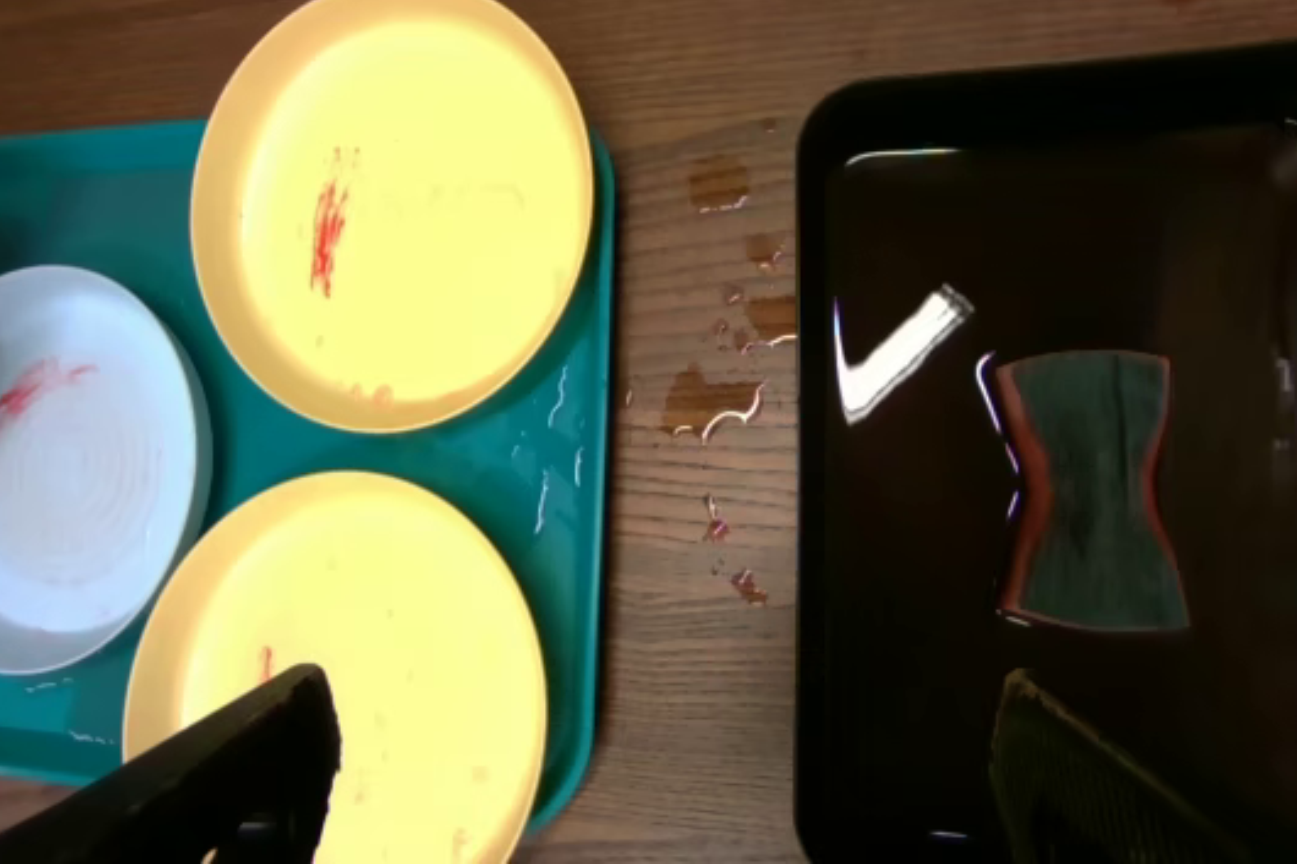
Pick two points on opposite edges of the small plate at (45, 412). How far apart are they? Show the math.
True span ≈ 19.3 cm
Opposite edges: (47, 268), (47, 669)
Apparent span = 669 − 268 = 401 px
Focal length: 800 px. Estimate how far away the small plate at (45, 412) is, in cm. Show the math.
Depth = focal length × true span / apparent span = 800 × 19.3 / 401 = 38.5 cm
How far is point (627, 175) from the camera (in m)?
0.33
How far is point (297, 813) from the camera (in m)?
0.09
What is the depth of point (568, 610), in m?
0.32
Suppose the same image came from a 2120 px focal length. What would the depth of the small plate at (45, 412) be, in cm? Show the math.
Depth = focal length × true span / apparent span = 2120 × 19.3 / 401 = 102.0 cm
